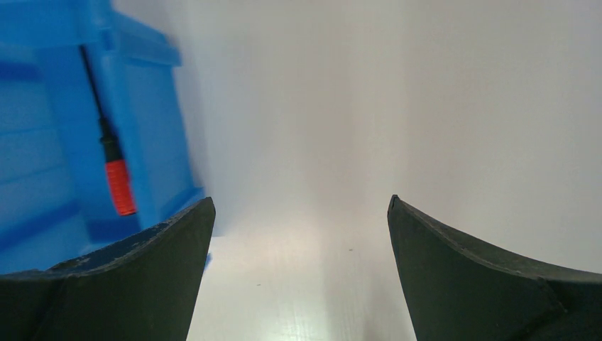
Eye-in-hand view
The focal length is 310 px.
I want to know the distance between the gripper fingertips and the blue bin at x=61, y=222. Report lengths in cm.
around 28.3 cm
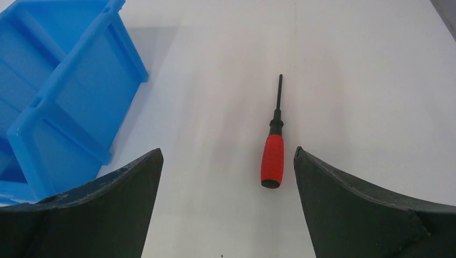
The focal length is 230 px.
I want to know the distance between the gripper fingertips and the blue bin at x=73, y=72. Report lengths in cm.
around 17.8 cm
